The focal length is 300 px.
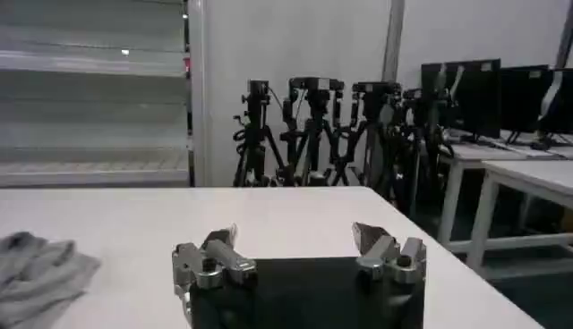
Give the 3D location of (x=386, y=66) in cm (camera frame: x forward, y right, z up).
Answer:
(178.0, 57.9, 62.5)

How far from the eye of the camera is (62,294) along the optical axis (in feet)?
1.17

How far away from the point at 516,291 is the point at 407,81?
1.26 meters

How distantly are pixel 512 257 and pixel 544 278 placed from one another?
7.24 inches

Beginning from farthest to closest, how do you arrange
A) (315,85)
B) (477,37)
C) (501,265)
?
(477,37)
(501,265)
(315,85)

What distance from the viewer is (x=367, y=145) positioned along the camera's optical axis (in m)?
1.35

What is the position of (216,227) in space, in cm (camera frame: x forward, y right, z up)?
(55.1, -13.7, -10.6)

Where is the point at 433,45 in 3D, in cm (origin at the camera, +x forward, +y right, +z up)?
(181.0, 88.3, 77.0)

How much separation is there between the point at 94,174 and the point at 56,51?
0.63m

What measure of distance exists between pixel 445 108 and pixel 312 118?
600mm

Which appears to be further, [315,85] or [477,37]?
[477,37]

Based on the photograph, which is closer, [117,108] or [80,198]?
[80,198]

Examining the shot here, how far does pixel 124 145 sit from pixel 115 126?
91mm

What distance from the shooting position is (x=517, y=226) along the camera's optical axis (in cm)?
195.8

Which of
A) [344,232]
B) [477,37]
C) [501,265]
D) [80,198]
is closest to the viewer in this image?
[344,232]

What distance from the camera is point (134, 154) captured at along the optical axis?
50.90 inches

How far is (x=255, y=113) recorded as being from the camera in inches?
46.90

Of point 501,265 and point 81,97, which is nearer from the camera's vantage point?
point 81,97

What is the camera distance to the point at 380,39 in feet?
5.70

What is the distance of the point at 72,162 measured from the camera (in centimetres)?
114.9

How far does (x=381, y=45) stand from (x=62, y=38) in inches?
62.92

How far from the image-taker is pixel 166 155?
129.6 centimetres

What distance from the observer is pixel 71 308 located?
343 mm
